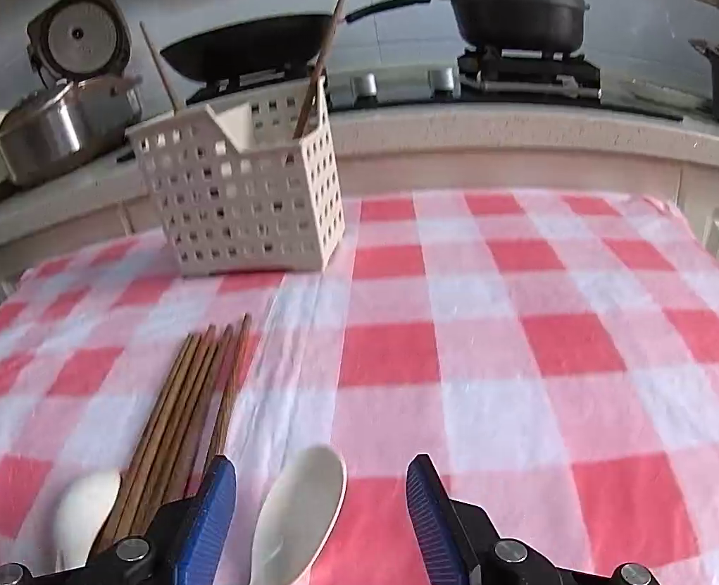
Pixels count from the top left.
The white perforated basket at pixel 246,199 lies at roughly 0.325 metres from the camera.
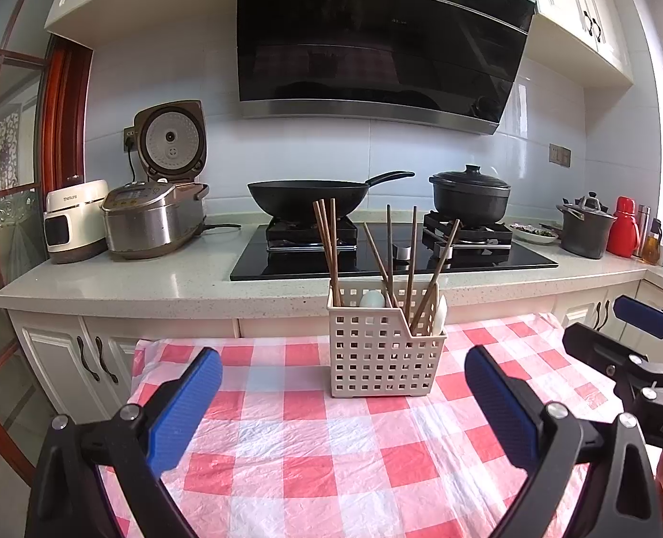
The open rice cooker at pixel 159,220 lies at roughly 0.629 metres from the camera.
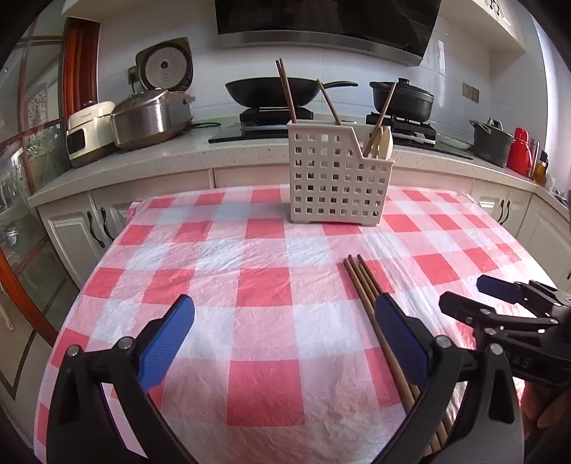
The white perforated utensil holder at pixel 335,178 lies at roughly 0.293 metres from the camera.
